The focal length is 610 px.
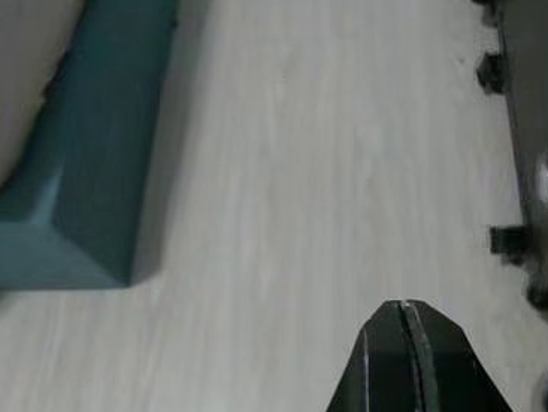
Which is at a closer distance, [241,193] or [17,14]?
[17,14]

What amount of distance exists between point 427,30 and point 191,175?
0.414m

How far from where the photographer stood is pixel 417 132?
79.6cm

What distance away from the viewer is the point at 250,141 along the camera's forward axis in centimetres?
84.4

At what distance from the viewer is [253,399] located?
2.069 ft

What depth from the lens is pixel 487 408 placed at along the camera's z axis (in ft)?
0.246

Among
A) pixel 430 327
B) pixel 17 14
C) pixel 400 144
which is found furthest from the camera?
pixel 400 144

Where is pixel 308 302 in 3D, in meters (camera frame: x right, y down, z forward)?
(0.039, 0.109, 0.683)

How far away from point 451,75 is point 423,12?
142 mm

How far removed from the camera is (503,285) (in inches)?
25.49

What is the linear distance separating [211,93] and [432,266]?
0.427 m

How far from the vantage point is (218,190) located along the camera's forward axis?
2.641ft

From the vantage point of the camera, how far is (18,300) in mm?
782

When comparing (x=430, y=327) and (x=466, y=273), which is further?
(x=466, y=273)

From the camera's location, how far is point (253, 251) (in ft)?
2.424

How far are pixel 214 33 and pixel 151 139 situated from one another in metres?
0.224

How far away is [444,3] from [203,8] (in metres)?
0.387

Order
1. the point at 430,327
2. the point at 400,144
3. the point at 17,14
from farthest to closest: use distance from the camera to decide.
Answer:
the point at 400,144, the point at 17,14, the point at 430,327

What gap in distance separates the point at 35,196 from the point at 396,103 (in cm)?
47.3

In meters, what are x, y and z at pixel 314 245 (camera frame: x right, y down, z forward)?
(0.049, 0.048, 0.726)

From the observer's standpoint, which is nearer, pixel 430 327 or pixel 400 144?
pixel 430 327

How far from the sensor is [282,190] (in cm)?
78.5

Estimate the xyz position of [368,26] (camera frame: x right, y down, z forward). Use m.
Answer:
(0.145, -0.276, 0.930)
